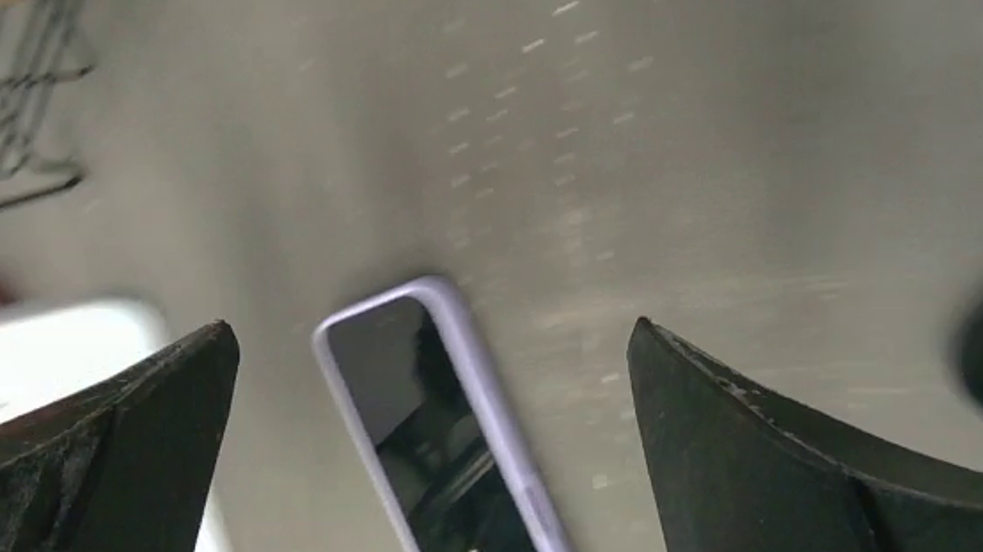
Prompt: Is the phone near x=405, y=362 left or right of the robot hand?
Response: Left

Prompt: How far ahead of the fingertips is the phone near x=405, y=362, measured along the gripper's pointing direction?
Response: Around 0.06 m

